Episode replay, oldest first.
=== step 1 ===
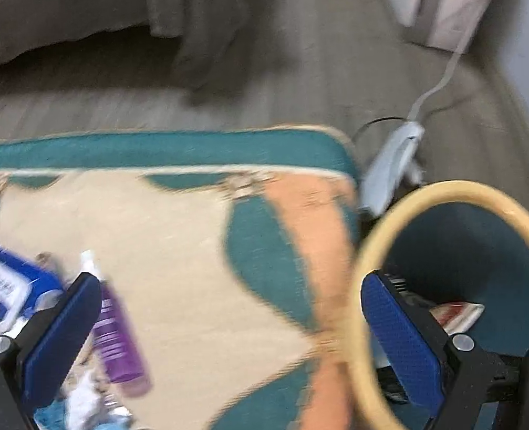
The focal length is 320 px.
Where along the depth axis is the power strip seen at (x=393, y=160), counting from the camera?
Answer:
About 51.4cm.
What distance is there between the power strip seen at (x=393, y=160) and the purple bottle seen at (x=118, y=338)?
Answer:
About 47.9cm.
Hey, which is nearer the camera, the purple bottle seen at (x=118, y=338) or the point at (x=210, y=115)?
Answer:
The purple bottle seen at (x=118, y=338).
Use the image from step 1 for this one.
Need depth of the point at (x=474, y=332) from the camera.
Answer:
About 35.6cm.
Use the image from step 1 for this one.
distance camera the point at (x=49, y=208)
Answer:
About 30.4cm.
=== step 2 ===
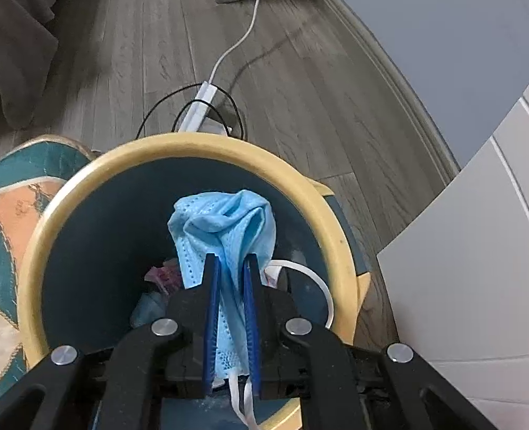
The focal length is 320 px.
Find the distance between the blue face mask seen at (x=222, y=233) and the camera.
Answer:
About 12.3cm.
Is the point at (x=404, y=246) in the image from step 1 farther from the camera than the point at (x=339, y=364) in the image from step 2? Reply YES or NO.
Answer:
YES.
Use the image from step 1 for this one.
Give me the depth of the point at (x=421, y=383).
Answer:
About 6.9cm.
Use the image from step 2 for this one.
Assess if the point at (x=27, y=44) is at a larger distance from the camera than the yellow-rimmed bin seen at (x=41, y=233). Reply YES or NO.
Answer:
YES.
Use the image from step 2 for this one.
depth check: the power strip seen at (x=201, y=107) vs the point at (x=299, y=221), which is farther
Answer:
The power strip seen at (x=201, y=107).
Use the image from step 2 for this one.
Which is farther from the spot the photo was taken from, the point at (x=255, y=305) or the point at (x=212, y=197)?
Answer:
The point at (x=212, y=197).
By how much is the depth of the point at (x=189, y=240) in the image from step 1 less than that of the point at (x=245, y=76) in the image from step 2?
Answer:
34.8cm.
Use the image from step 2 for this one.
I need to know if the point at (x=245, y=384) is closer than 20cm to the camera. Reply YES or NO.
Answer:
YES.
